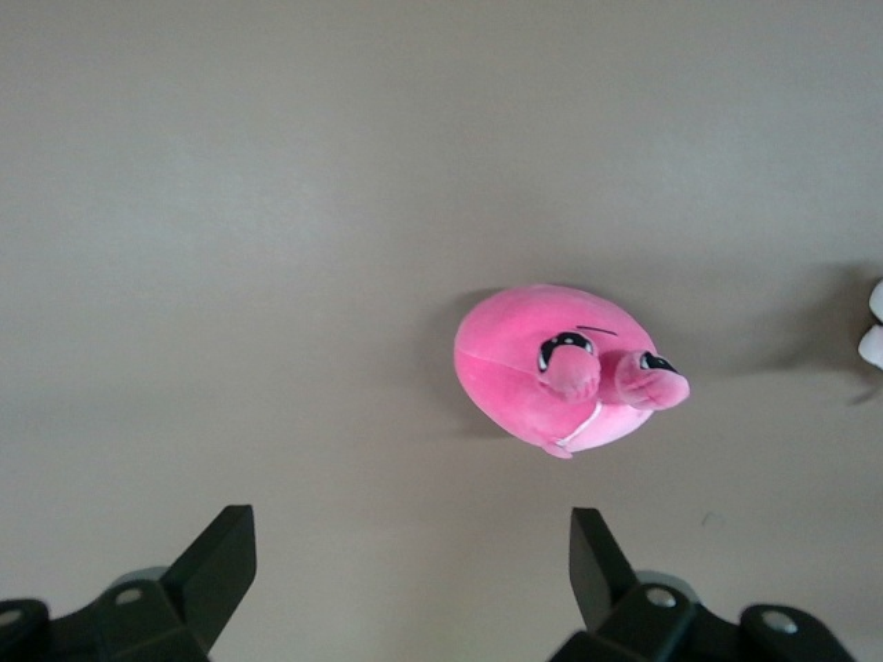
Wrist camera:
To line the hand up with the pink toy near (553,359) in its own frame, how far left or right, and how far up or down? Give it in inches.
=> right by 3.4, up by 1.0
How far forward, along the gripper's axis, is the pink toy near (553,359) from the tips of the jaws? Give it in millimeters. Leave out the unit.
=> 225
